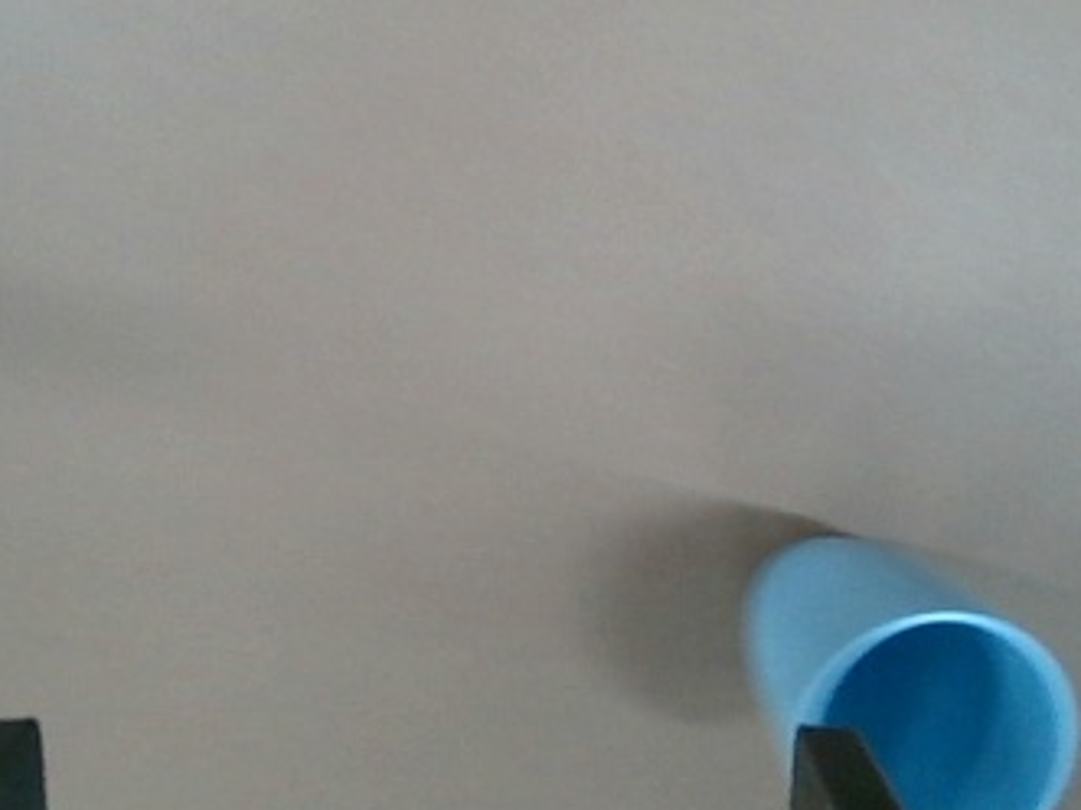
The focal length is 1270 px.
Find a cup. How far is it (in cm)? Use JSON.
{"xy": [867, 641], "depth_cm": 32.5}
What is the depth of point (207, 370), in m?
0.412
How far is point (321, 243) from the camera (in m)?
0.407
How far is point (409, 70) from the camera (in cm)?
40.0
